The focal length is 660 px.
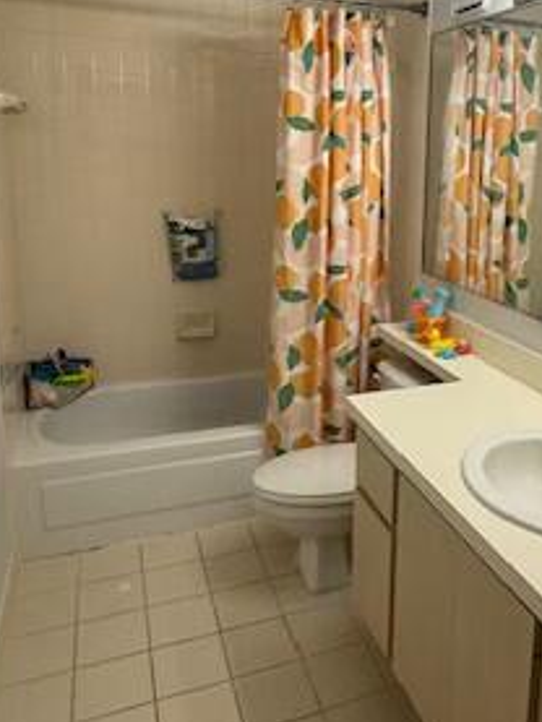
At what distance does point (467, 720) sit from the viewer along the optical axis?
129cm

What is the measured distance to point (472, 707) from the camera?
126 centimetres

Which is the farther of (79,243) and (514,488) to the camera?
(79,243)

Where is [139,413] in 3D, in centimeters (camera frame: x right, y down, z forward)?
(-56, 21, 326)

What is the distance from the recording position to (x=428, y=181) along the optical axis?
234 centimetres

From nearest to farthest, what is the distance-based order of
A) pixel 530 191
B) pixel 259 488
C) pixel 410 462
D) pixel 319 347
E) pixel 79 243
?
pixel 410 462 < pixel 530 191 < pixel 259 488 < pixel 319 347 < pixel 79 243

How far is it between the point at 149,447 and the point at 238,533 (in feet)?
1.53

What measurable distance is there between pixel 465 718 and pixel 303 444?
1405 millimetres

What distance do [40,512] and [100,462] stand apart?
244 millimetres

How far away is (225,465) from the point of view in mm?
2675

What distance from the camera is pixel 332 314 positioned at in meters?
2.56

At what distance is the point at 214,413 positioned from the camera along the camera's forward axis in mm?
3368

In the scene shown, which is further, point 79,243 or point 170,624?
point 79,243

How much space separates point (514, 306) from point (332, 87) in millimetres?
1068

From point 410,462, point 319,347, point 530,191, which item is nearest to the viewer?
point 410,462

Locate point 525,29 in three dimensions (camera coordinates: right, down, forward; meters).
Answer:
(0.74, -0.97, 1.73)

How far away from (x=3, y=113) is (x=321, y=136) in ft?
4.16

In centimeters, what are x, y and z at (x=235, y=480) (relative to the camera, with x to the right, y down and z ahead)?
(-10, 44, 270)

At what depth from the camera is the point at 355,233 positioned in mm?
2474

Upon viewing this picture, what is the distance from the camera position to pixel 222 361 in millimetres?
3382

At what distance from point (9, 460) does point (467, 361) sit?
1596 mm

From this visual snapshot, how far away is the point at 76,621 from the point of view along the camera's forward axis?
2.28 metres

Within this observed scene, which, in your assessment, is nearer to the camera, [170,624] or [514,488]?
[514,488]
